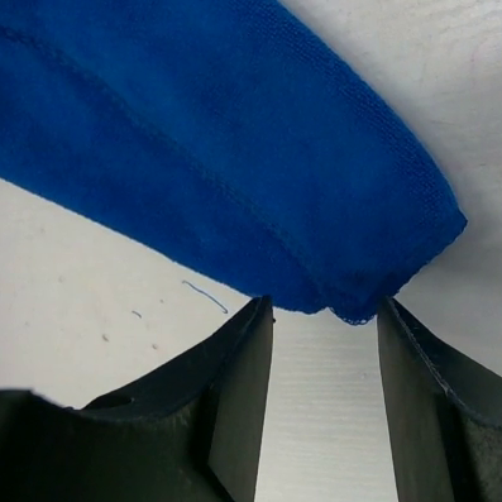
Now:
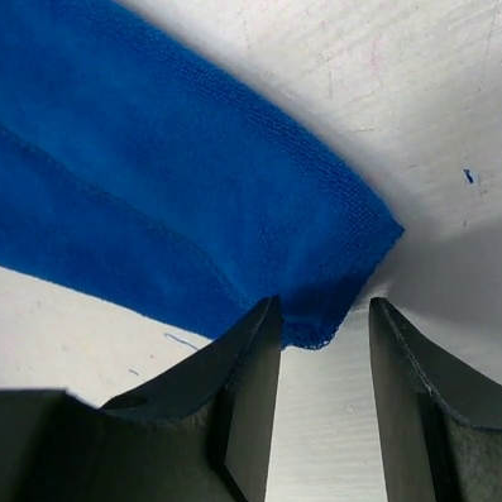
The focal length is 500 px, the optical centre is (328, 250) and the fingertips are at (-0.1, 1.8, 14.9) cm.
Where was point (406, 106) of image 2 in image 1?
[492, 110]
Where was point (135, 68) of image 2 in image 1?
[233, 18]
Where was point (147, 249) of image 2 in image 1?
[190, 196]
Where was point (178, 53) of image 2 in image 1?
[281, 12]
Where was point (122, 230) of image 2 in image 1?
[166, 173]
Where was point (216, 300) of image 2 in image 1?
[258, 257]
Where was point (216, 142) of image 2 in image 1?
[300, 105]
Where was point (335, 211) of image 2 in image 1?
[415, 191]
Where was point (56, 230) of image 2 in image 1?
[89, 161]
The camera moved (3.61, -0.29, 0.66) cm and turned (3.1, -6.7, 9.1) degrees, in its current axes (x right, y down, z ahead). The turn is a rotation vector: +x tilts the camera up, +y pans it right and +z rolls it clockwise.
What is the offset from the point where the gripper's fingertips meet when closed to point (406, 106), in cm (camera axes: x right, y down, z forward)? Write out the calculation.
Match in image 1: (492, 110)
Lens distortion: small
With the camera's turn undone = (492, 110) rotated by (-3.1, 6.7, -9.1) degrees = (533, 104)
Disparity in x = 533 − 406 = 127 px
Pixels from centre = 533 − 328 = 205 px
Depth = (focal length × move right − pixels from centre × move ahead) / disparity = (500 × 3.61 − 205 × 0.66) / 127 = (1805 − 135.3) / 127 = 1669.7 / 127 = 13.1 cm
Right of the camera = (x − centre x) × depth / focal length = (406 − 328) × 13.1 / 500 = 2.0 cm
Down from the camera = (y − centre y) × depth / focal length = (106 − 250) × 13.1 / 500 = -3.8 cm
From the fingertips = (right, down, depth) − fingertips = (2.0, -3.8, 13.1) − (-0.1, 1.8, 14.9) = (2.1, -5.6, -1.8) cm
Would the fingertips close on that exact spot? no
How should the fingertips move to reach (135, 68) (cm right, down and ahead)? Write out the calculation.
Match in image 1: (233, 18)
Lens distortion: small
With the camera's turn undone = (233, 18) rotated by (-3.1, 6.7, -9.1) degrees = (262, 67)
Disparity in x = 262 − 135 = 127 px
Pixels from centre = 262 − 328 = -66 px
Depth = (focal length × move right − pixels from centre × move ahead) / disparity = (500 × 3.61 − (-66) × 0.66) / 127 = (1805 − (-43.56)) / 127 = 1848.56 / 127 = 14.6 cm
Right of the camera = (x − centre x) × depth / focal length = (135 − 328) × 14.6 / 500 = -5.6 cm
Down from the camera = (y − centre y) × depth / focal length = (68 − 250) × 14.6 / 500 = -5.3 cm
From the fingertips = (right, down, depth) − fingertips = (-5.6, -5.3, 14.6) − (-0.1, 1.8, 14.9) = (-5.5, -7.1, -0.3) cm
Would the fingertips close on that exact spot? no
